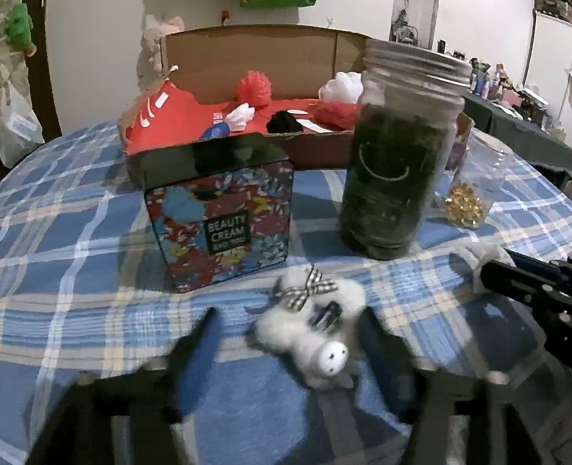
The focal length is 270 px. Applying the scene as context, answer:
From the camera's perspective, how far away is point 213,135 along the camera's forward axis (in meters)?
0.256

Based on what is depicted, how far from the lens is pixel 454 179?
0.198 metres

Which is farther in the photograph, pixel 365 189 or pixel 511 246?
pixel 511 246

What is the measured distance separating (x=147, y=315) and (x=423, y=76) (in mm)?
175

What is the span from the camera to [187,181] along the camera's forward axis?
10.1 centimetres

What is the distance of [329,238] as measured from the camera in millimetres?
175

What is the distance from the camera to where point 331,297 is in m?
0.128

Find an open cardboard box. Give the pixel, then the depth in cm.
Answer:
(262, 42), 35.0 cm

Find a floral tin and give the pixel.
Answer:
(223, 220)

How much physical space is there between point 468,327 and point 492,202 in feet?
0.403

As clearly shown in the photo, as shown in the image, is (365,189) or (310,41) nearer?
(365,189)

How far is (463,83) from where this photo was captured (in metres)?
0.090

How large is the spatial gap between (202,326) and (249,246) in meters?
0.051

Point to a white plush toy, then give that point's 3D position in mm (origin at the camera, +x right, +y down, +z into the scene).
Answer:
(310,334), at (11, 44, 109)

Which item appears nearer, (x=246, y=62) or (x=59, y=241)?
(x=59, y=241)

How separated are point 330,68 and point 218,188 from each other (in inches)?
16.18

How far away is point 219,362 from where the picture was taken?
10.9 centimetres

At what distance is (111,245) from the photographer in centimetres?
15.7

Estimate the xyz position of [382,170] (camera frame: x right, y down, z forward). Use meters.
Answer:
(0.049, -0.032, 0.128)

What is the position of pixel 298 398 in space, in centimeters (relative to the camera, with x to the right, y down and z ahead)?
(0.5, 7.1, 9.8)
